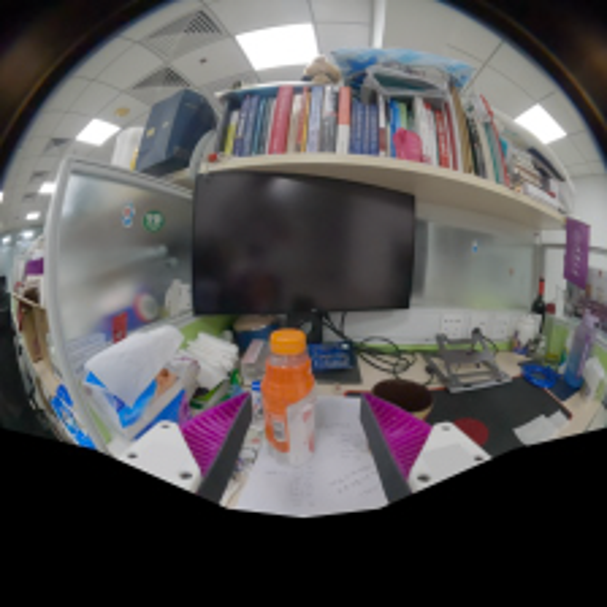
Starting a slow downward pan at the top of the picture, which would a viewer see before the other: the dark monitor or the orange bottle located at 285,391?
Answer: the dark monitor
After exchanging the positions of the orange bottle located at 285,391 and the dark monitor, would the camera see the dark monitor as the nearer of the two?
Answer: yes
